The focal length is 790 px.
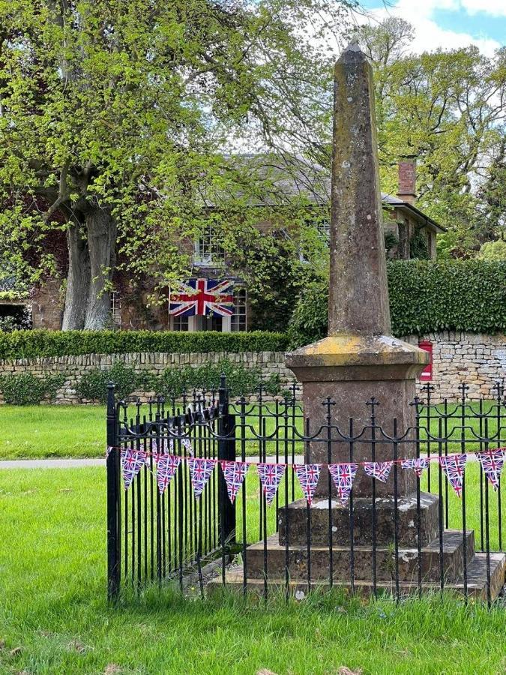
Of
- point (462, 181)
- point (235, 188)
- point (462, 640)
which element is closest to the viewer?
point (462, 640)

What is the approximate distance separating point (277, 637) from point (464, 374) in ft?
61.2

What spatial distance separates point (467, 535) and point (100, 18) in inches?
678

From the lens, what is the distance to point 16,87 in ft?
63.8

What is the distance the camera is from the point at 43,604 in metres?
5.25

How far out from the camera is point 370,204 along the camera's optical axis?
5.88 meters

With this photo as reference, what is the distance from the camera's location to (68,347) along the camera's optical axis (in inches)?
896

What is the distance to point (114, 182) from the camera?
71.7ft

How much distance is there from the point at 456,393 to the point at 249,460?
11.3 metres

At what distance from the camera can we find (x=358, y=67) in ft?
19.6

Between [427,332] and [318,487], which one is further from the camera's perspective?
[427,332]

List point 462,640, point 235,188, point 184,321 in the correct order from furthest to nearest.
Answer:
point 184,321 > point 235,188 > point 462,640

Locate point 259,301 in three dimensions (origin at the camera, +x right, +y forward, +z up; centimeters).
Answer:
(26, 3036, 137)

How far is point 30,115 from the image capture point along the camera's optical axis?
69.9ft

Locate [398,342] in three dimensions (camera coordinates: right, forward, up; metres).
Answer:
(1.05, 5.68, -0.04)

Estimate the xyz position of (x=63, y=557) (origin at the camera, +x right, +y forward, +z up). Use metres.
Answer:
(-1.60, 6.66, -1.86)

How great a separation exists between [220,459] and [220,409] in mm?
836

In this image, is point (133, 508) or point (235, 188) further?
point (235, 188)

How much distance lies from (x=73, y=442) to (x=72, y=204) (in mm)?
10758

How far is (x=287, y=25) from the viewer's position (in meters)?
19.6

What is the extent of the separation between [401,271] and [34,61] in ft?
40.4

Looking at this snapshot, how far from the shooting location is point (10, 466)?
40.1ft

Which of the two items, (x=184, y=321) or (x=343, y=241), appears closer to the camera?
(x=343, y=241)
